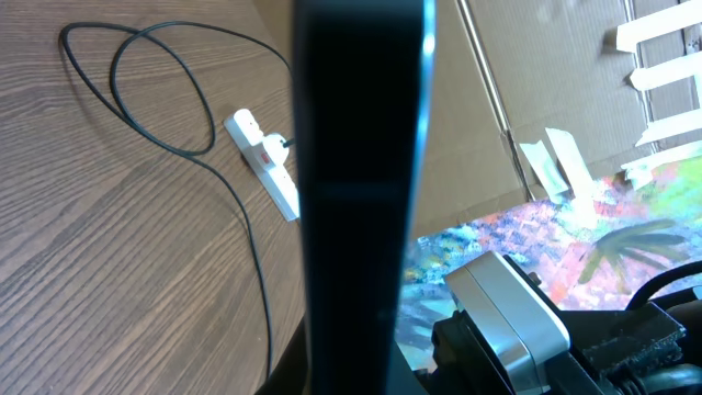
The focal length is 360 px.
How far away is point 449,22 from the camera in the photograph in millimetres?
848

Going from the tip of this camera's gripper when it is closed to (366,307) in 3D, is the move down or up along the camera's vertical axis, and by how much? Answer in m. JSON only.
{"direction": "up", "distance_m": 0.017}

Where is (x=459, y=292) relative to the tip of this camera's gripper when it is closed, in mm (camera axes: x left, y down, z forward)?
(-41, 2, 38)

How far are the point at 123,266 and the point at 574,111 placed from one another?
979 millimetres

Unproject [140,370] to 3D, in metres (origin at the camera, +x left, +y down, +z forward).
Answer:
(0.190, 0.155, 0.318)

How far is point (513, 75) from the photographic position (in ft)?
2.846

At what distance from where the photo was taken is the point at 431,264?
3.685ft

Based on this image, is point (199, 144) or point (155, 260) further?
point (199, 144)

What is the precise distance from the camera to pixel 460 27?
849mm

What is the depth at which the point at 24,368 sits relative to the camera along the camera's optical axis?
0.816 feet

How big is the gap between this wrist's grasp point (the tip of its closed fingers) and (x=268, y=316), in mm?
442

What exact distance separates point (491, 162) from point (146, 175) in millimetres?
826

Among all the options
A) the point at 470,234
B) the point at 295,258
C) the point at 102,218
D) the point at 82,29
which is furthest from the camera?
the point at 470,234

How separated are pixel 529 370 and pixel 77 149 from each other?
40.3cm

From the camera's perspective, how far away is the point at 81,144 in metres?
0.344

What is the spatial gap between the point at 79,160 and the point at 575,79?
980 mm

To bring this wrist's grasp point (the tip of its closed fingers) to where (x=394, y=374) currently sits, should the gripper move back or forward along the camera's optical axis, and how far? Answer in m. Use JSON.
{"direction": "back", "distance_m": 0.032}

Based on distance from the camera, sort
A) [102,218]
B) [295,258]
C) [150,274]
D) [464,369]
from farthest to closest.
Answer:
[295,258] > [150,274] > [102,218] > [464,369]

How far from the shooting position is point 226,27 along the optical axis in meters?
0.688

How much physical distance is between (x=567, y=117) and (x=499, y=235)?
0.367 m

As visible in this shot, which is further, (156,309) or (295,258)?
(295,258)

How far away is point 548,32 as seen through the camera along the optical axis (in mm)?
825

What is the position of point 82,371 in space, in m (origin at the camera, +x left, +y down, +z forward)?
(0.213, 0.137, 0.279)

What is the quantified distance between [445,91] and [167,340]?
31.90 inches

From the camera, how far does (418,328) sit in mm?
1217

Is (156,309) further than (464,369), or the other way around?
(156,309)

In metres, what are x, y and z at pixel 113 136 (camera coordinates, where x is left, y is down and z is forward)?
(0.255, -0.066, 0.378)
